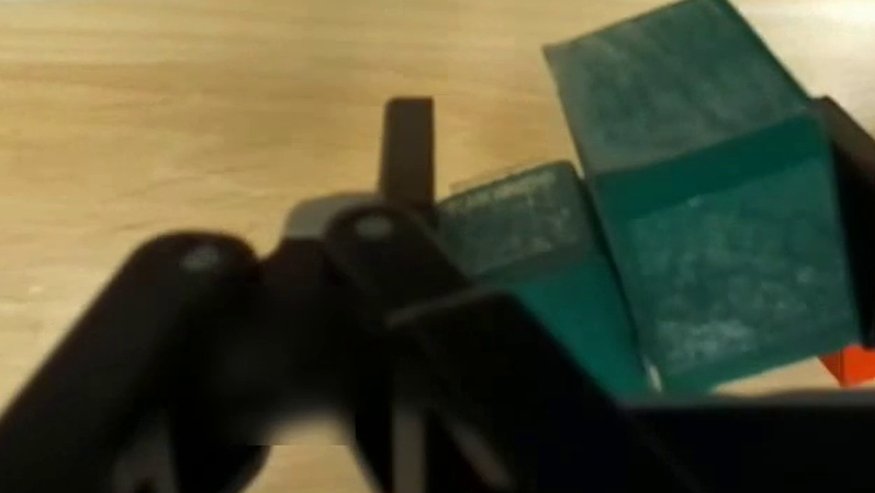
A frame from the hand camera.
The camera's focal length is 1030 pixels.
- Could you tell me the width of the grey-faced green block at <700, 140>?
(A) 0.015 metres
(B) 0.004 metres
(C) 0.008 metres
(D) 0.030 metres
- (D) 0.030 metres
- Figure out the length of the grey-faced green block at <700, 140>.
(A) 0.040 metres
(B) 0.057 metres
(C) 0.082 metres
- (B) 0.057 metres
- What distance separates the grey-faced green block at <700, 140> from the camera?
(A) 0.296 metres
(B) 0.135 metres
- (B) 0.135 metres
